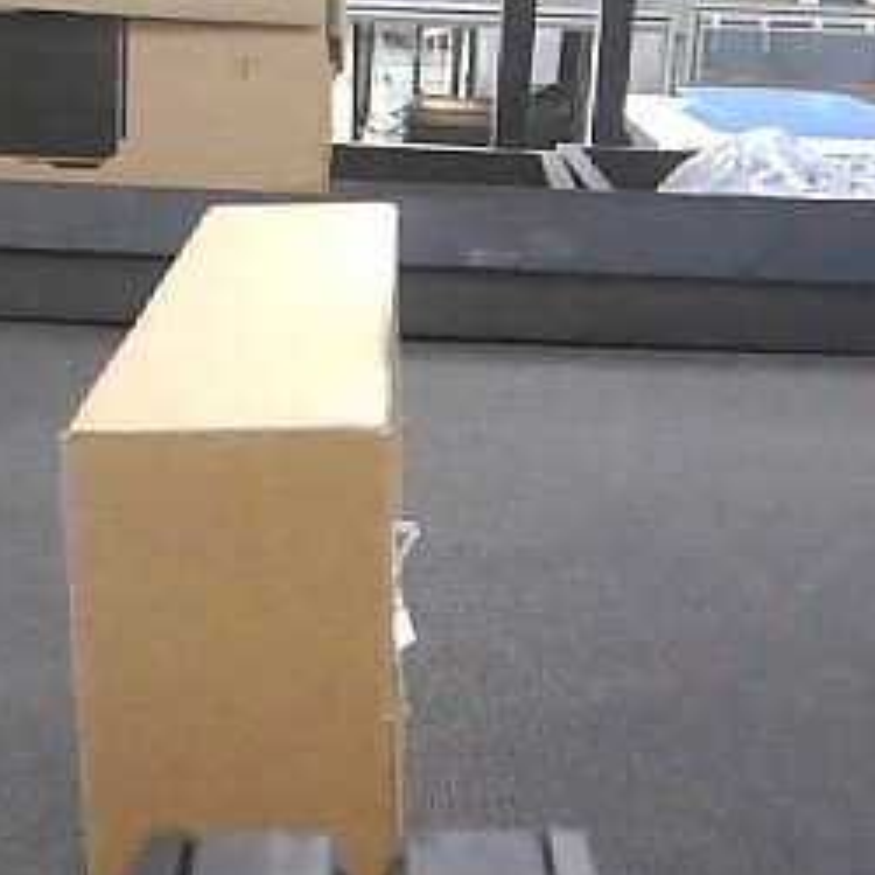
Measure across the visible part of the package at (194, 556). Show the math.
Real span ~ 5.4 cm
Edge pixels: (68, 556), (393, 556)
Span in pixels = 393 - 68 = 325 px
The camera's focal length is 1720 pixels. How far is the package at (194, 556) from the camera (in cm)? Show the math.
Depth = focal length * real span / span in pixels = 1720 * 5.4 / 325 = 28.6 cm
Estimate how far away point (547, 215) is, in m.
0.936
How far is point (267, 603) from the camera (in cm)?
29.1
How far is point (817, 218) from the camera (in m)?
0.936
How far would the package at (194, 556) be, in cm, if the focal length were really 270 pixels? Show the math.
Depth = focal length * real span / span in pixels = 270 * 5.4 / 325 = 4.5 cm
